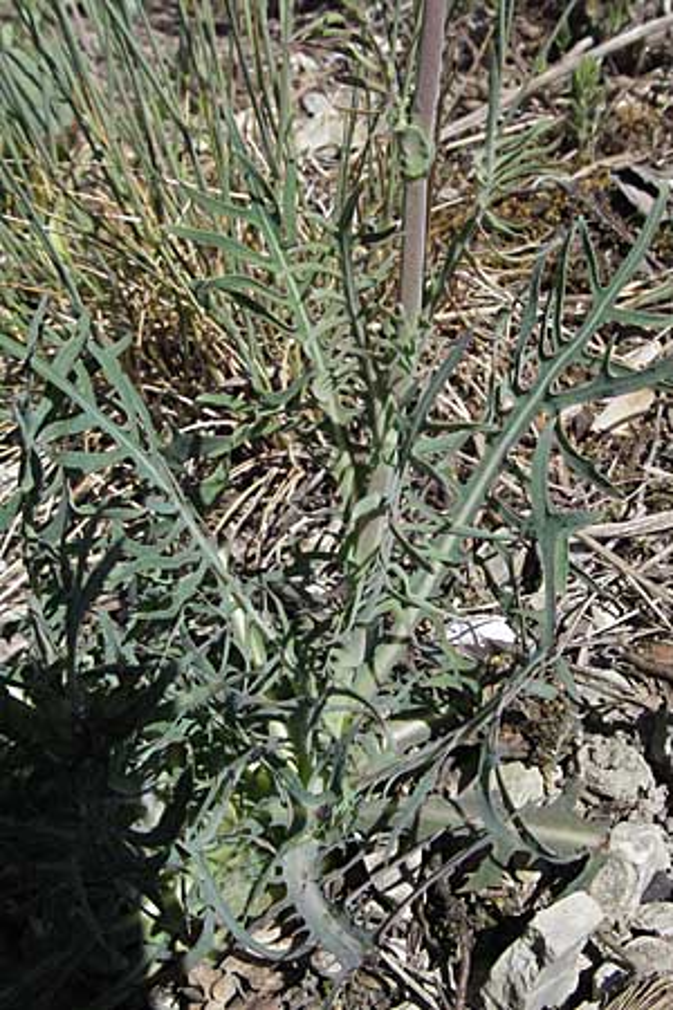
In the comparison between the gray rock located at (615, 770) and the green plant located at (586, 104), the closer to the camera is the gray rock.
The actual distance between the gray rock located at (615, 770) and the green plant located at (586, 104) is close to 426mm.
